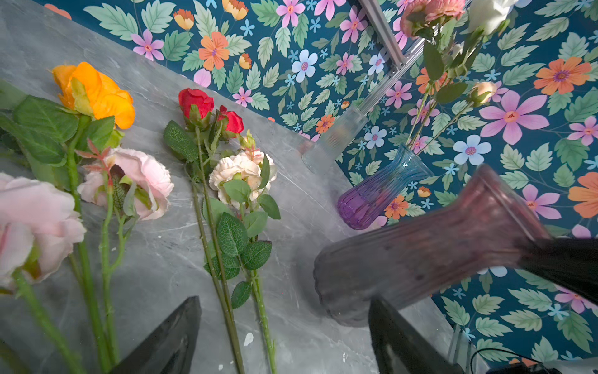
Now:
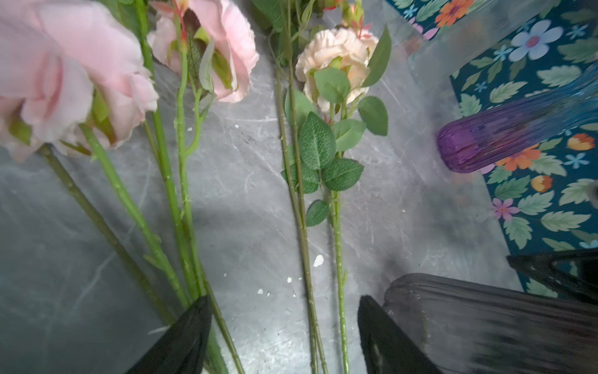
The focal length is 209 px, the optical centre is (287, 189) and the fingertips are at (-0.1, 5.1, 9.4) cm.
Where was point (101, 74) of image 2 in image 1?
[36, 226]
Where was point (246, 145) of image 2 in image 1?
[169, 250]
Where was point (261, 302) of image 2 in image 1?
out of view
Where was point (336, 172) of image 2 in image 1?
[251, 254]
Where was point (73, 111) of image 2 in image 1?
[15, 258]
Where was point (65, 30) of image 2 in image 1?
[14, 203]
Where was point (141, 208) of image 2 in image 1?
[62, 329]
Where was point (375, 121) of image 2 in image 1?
[272, 210]
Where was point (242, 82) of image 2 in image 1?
[162, 203]
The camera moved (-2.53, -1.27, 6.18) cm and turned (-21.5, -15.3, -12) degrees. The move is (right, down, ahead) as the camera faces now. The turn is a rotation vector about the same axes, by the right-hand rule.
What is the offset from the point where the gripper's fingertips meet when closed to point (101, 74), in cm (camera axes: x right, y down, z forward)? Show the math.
Match in image 1: (36, 226)
Lens distortion: small
With the camera's turn undone = (36, 226) rotated by (21.5, 15.3, 12) degrees = (139, 109)
Disparity in x = 139 - 101 = 38 px
Pixels from centre = 139 - 287 = -148 px
Depth = (focal length * move right - pixels from centre * move ahead) / disparity = (209 * (-2.53) - (-148) * 6.18) / 38 = (-528.77 - (-914.64)) / 38 = 385.87 / 38 = 10.2 cm
Right of the camera ≈ -9.1 cm
Down from the camera ≈ -5.3 cm
Offset = (right, down, depth) - fingertips = (-9.1, -5.3, 10.2) - (-0.1, 5.1, 9.4) = (-9.0, -10.4, 0.8) cm
Between the fingers? no
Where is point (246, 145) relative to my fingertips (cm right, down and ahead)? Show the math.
Match in image 1: (169, 250)
Lens distortion: small, but non-square pixels can throw off triangulation
Depth by eye ≈ 18.5 cm
Right of the camera ≈ -3.6 cm
Down from the camera ≈ -3.7 cm
Offset = (right, down, depth) - fingertips = (-3.6, -3.7, 18.5) - (-0.1, 5.1, 9.4) = (-3.5, -8.8, 9.1) cm
Between the fingers? no
